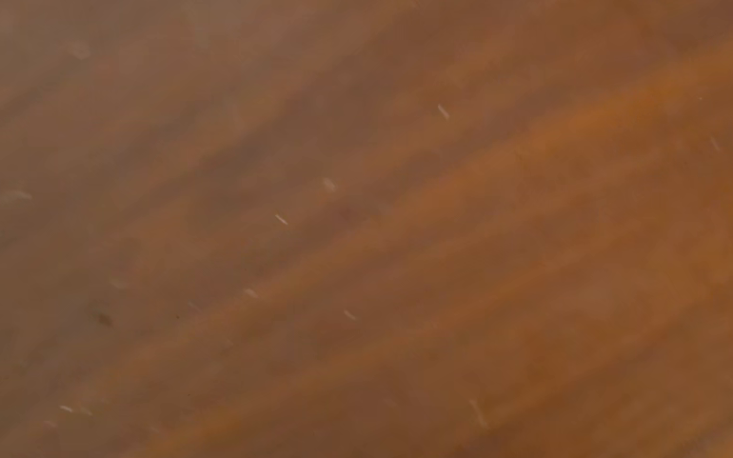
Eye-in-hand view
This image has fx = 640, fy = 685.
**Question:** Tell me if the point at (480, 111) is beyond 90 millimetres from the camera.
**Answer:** yes

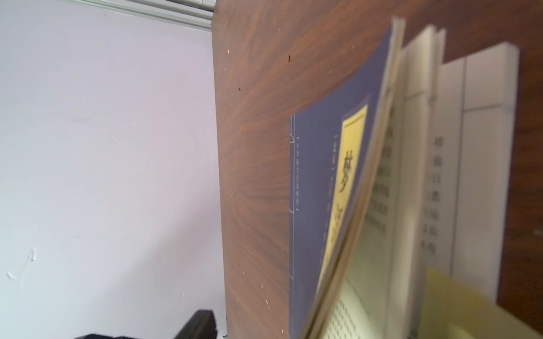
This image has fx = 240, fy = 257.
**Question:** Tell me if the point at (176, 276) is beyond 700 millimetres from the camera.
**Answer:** no

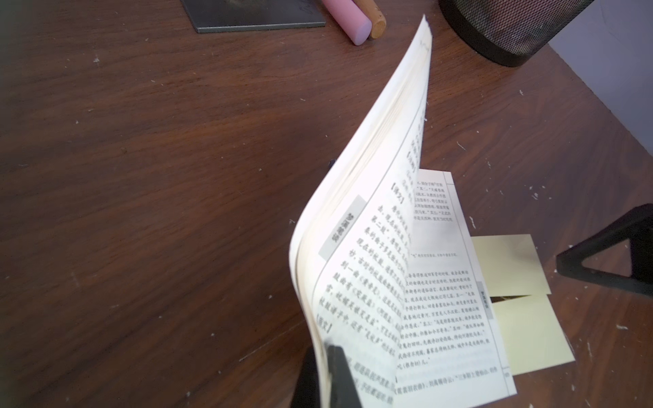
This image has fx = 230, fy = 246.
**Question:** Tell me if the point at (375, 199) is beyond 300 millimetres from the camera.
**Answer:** no

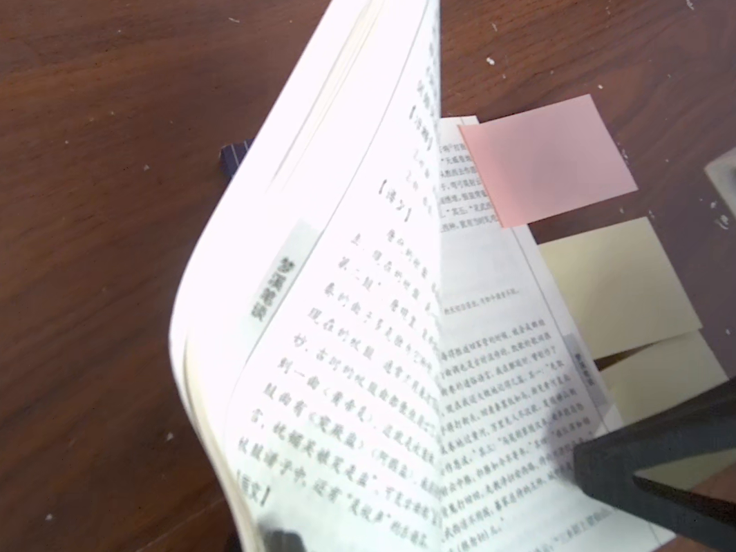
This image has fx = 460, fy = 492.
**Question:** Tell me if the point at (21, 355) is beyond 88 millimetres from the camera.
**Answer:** yes

